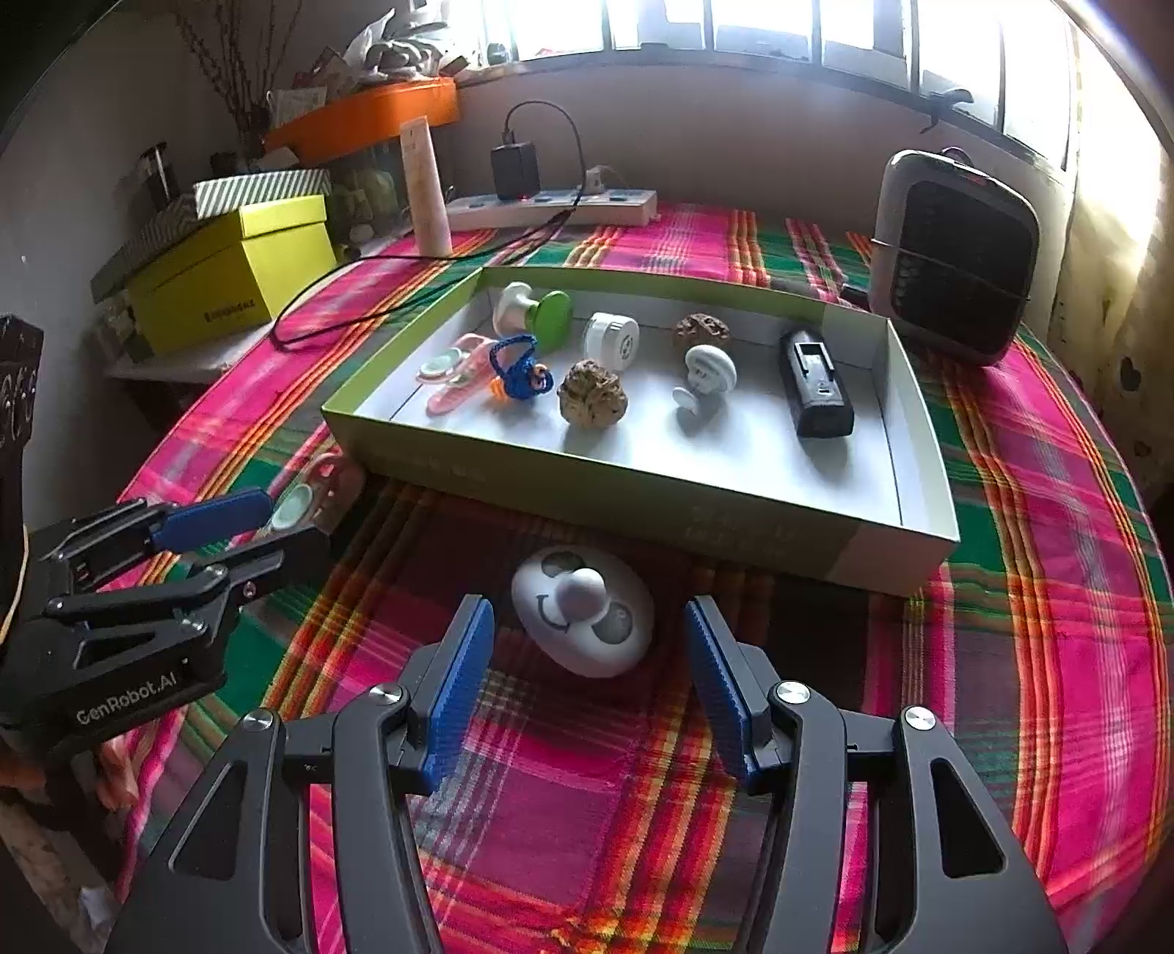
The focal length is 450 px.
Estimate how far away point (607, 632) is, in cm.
11.7
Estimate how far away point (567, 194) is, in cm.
42.2
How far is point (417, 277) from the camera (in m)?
0.350
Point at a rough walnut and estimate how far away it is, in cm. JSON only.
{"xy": [593, 398], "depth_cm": 17.1}
